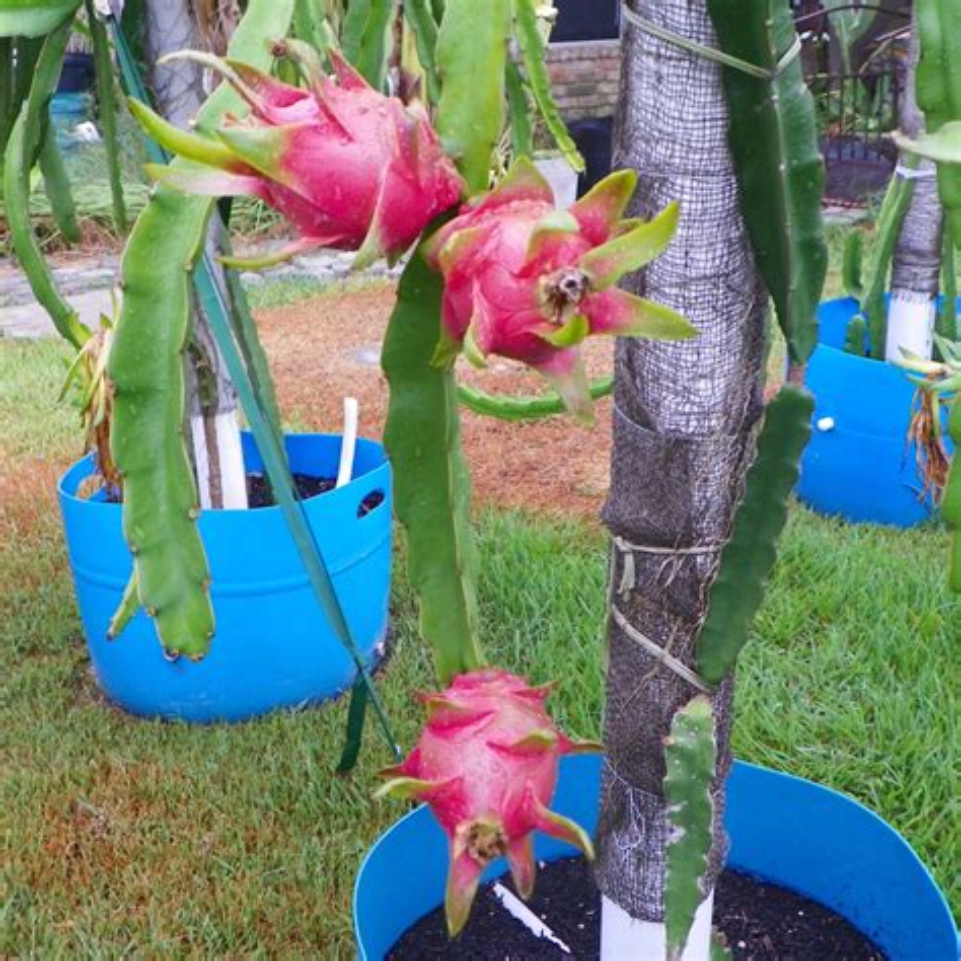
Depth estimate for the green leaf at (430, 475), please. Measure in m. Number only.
1.7
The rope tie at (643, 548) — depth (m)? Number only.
1.8
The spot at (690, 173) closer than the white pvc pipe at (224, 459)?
yes
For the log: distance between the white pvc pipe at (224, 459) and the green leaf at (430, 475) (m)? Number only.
1.2
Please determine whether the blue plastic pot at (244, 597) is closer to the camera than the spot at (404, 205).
no
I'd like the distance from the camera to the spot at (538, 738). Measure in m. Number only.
1.6
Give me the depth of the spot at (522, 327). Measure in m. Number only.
1.4
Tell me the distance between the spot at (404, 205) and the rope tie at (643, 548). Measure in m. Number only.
0.5
